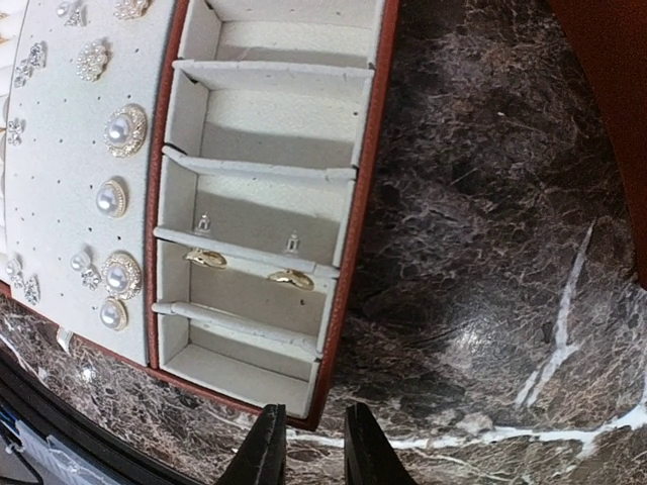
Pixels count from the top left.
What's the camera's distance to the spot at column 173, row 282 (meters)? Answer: 0.10 m
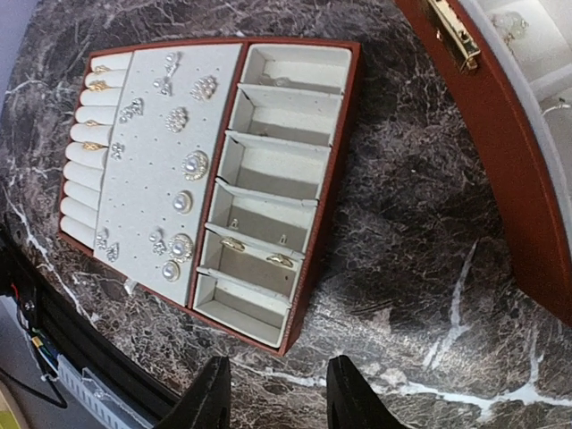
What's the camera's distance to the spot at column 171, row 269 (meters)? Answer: 0.16 m
